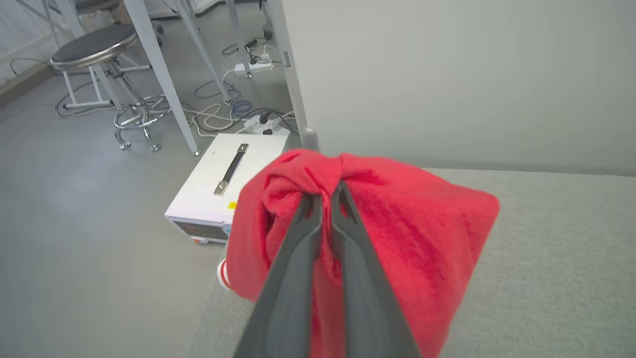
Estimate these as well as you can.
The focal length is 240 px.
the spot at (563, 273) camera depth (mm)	257
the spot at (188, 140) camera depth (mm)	981
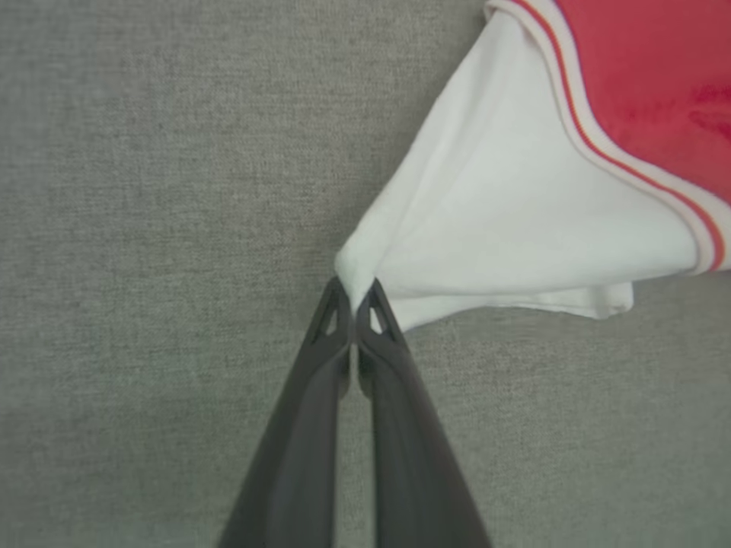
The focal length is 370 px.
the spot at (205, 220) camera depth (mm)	115
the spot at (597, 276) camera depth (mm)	133
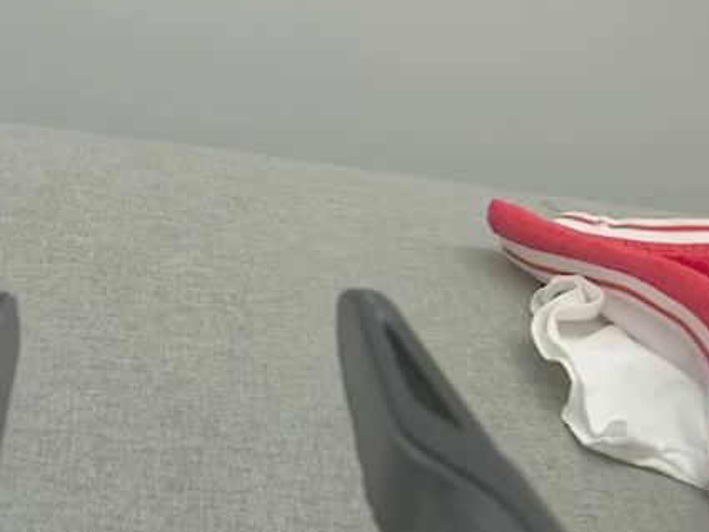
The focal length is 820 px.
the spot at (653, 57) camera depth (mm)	707
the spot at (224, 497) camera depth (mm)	236
